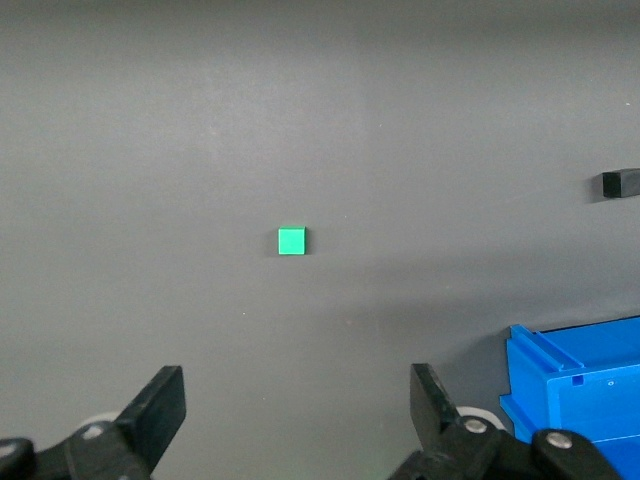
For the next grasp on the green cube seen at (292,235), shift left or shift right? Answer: I'd say left.
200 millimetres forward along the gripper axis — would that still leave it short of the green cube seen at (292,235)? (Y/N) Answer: Y
